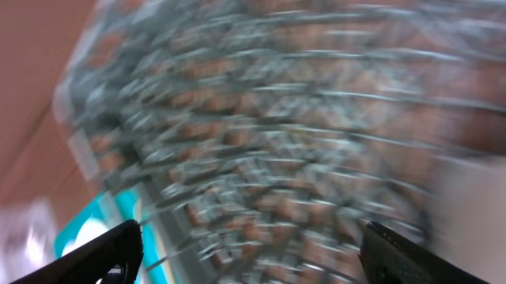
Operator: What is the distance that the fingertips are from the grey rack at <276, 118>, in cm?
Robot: 21.3
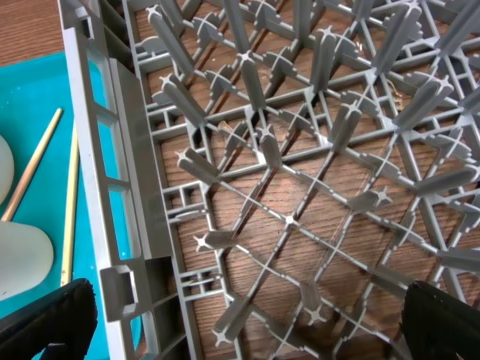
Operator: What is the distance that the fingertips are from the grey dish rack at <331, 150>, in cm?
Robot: 19.2
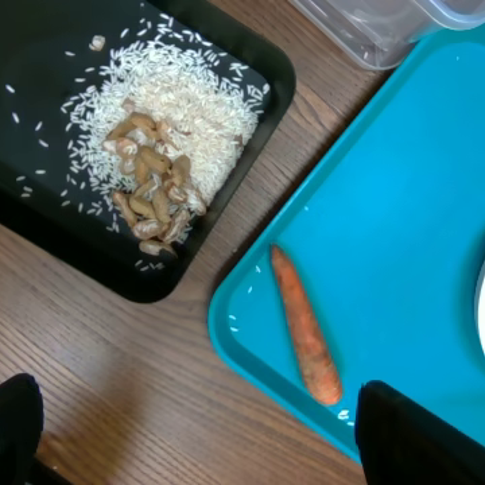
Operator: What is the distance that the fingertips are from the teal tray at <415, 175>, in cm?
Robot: 27.9
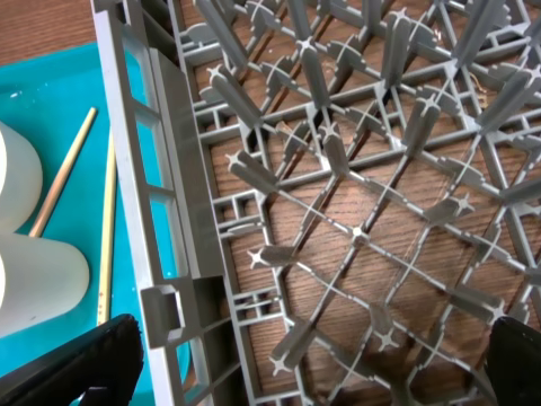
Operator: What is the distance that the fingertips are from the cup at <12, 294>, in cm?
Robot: 21.7
